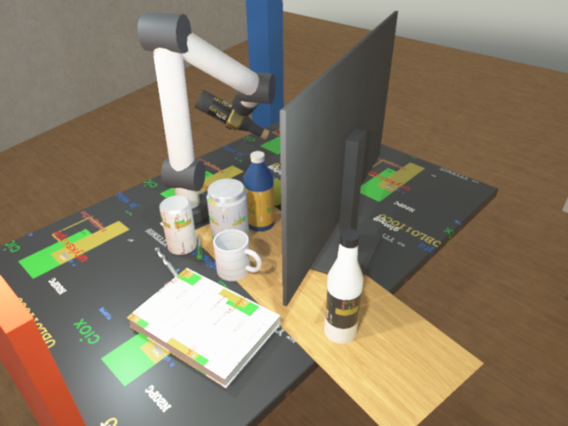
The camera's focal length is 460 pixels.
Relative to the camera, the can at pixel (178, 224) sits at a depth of 0.986 meters.
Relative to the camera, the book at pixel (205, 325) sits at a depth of 0.843 meters.
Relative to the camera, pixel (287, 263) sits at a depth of 0.745 meters.
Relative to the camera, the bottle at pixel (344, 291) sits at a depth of 0.760 meters.
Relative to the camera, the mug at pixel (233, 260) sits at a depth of 0.938 meters.
